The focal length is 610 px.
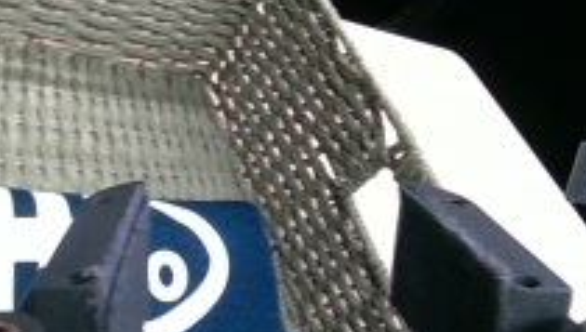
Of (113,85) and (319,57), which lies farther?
(113,85)

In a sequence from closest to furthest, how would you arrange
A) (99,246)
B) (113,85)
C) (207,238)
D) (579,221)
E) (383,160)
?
(99,246), (207,238), (383,160), (113,85), (579,221)

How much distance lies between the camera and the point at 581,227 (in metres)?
0.68

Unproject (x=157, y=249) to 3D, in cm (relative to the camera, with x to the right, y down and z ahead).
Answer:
(-5.6, 3.4, 24.2)

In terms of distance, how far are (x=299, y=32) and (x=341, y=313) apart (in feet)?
0.51

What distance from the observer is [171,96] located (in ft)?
1.28

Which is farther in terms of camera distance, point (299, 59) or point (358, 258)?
point (299, 59)

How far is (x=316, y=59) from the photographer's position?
0.33 m

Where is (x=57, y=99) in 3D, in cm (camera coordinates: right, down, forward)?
(-13.3, -3.8, 33.0)

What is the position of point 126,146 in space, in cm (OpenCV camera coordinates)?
(-9.5, -1.1, 34.0)

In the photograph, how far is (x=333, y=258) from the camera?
1.045 feet

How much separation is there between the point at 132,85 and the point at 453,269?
1.052 ft

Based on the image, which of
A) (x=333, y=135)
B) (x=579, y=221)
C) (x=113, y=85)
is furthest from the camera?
(x=579, y=221)

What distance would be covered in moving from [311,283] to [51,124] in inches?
6.49

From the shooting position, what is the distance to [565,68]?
1662 millimetres

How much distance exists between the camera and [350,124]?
313mm

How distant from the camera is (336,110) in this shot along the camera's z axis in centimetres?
32.2

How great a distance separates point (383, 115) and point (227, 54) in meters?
0.14

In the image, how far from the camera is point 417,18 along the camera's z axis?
1.81 meters

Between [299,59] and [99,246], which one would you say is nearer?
[99,246]

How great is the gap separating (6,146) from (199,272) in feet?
0.40

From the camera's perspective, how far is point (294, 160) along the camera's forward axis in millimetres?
344

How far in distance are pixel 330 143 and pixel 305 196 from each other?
3.4 centimetres
